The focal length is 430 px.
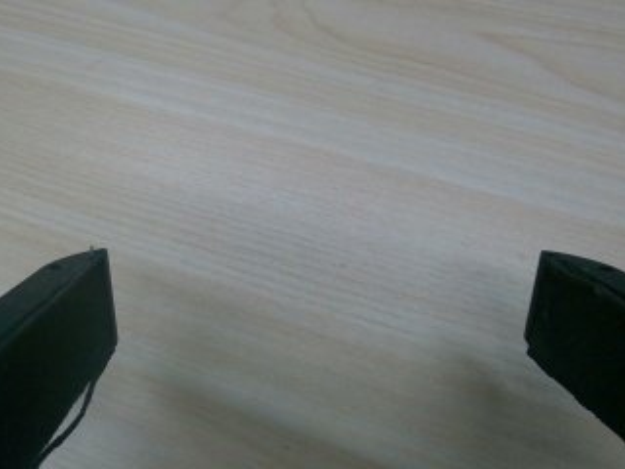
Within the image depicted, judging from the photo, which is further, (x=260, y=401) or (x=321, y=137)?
(x=321, y=137)

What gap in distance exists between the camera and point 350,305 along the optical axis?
4.57 inches

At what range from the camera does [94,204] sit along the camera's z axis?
128 millimetres

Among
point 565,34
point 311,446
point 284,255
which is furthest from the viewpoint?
point 565,34

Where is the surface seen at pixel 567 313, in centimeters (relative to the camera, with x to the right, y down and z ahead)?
(4.4, 1.4, 7.6)

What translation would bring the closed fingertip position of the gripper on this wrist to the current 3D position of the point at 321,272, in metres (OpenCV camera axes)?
(0.002, 0.004, 0.007)

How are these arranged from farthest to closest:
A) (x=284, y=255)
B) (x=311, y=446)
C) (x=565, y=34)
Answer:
1. (x=565, y=34)
2. (x=284, y=255)
3. (x=311, y=446)

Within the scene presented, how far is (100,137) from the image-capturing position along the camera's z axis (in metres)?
0.14

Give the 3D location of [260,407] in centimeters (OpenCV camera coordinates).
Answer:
(-1.3, 4.3, 10.4)

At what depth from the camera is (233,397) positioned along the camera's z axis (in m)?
0.10

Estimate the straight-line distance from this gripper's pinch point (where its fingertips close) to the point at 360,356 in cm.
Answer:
2.8

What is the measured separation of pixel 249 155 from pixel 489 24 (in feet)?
0.35

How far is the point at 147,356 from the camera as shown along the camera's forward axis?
0.355 feet

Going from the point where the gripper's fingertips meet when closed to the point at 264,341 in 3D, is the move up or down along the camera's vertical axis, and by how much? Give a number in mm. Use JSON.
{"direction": "down", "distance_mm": 22}

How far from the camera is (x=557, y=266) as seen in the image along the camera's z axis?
7.8cm

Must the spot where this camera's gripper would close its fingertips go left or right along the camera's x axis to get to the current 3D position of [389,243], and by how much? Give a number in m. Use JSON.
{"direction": "right", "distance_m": 0.022}

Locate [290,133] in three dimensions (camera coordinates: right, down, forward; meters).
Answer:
(-0.008, -0.034, 0.142)

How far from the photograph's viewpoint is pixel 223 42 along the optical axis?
16.0cm

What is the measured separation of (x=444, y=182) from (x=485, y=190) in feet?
0.04

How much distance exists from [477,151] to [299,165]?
5.7cm

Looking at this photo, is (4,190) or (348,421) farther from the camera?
(4,190)

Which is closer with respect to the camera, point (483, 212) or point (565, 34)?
point (483, 212)

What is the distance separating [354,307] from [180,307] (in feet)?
0.16

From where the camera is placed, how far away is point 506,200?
0.13 metres

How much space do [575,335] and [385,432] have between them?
4.9cm

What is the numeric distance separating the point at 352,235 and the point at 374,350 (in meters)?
0.03

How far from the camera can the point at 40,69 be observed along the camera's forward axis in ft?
0.50
